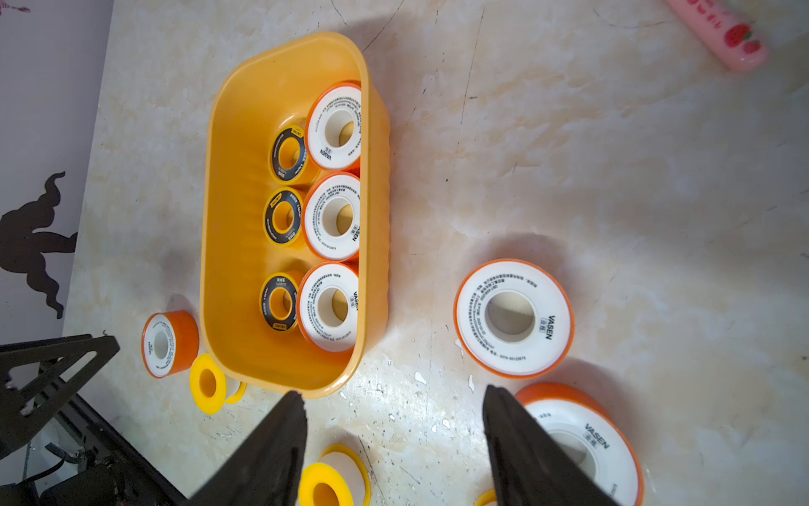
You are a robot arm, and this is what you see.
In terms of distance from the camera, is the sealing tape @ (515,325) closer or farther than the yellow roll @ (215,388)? Closer
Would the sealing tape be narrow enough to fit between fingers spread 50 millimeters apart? No
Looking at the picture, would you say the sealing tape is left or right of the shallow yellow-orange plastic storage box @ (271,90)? Right
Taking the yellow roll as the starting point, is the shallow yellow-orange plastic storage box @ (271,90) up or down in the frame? Up
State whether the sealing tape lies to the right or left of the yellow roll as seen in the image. Right
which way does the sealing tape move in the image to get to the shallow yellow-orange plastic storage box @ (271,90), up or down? Up
